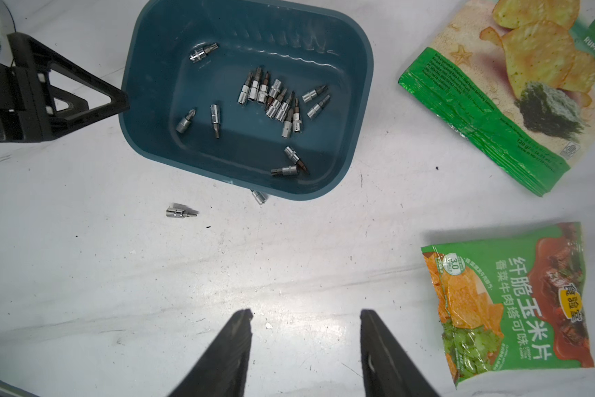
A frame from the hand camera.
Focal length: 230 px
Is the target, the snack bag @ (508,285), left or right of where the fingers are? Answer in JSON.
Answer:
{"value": "right"}
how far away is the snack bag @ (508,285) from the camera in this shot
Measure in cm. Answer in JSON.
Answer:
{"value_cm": 22.9}
